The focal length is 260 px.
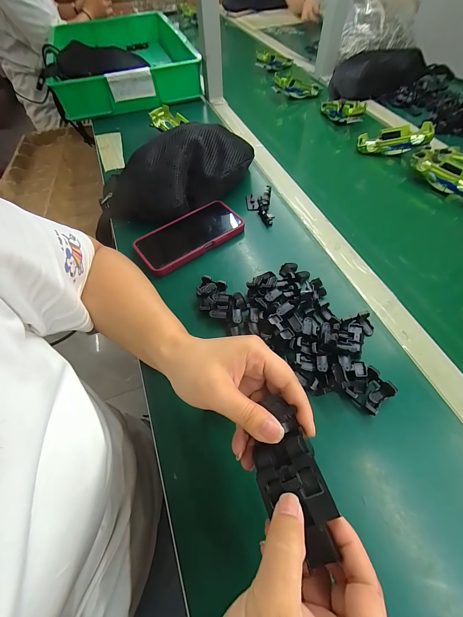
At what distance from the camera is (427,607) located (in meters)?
0.200

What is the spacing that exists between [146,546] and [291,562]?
267mm

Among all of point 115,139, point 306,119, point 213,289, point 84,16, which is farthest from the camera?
point 84,16

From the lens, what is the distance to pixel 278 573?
13.6 cm

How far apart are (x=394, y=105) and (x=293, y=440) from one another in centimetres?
80.5

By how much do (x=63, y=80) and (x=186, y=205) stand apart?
48.8 centimetres

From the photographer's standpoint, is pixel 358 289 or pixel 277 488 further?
pixel 358 289

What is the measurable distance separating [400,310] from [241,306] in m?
0.205

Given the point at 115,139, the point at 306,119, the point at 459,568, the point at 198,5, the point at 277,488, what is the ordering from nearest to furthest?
the point at 277,488 < the point at 459,568 < the point at 115,139 < the point at 306,119 < the point at 198,5

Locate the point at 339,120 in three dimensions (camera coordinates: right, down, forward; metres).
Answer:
(0.243, -0.424, 0.597)

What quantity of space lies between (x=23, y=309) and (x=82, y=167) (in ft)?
2.793

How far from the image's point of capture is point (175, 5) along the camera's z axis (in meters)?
1.088

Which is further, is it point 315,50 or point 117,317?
point 315,50

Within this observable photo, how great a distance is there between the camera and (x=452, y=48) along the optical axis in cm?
99.2

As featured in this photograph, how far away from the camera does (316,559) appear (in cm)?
16.8

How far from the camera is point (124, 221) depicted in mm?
450

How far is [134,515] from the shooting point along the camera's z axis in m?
0.314

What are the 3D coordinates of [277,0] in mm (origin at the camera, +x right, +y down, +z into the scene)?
(182, -1213, 1042)

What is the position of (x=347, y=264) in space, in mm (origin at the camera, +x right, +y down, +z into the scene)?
(171, -65, 389)

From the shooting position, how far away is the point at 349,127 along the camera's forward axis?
0.612m

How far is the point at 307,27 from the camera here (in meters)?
0.935

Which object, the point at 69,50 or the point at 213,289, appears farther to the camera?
the point at 69,50

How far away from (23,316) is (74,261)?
0.256 feet
